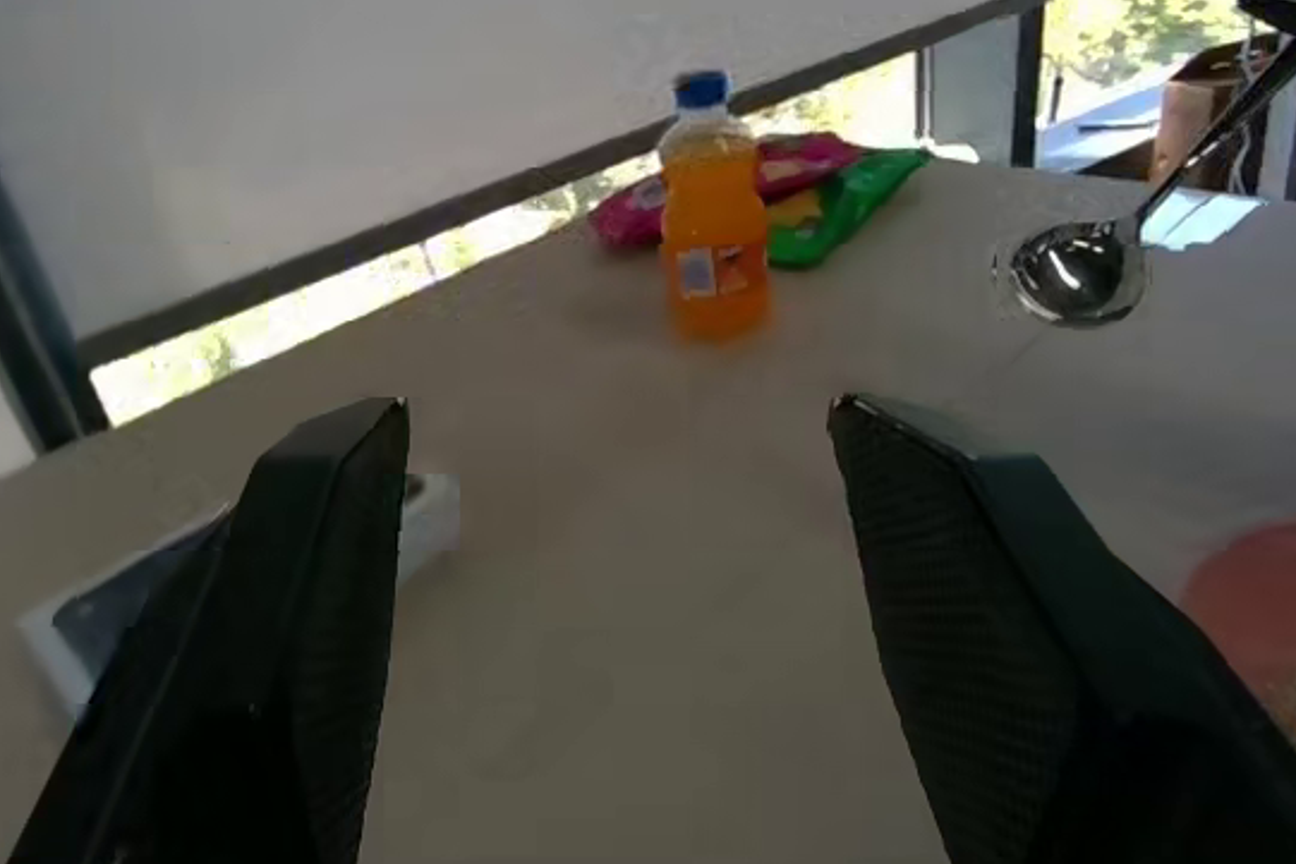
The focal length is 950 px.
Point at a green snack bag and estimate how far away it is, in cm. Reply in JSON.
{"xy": [815, 221], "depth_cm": 69.2}
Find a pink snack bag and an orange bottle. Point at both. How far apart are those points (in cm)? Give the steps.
Pink snack bag: at (794, 161), depth ~ 75.9 cm
Orange bottle: at (715, 214), depth ~ 55.9 cm
Offset in the image plane ~ 12.4 cm
Depth offset = 75.9 - 55.9 = 20.0 cm
Distance = sqrt(offset in the image plane**2 + depth offset**2) = sqrt(12.4**2 + 20.0**2) = 23.5 cm
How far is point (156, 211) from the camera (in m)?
0.771
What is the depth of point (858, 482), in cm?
10.0
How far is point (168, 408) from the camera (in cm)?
64.0
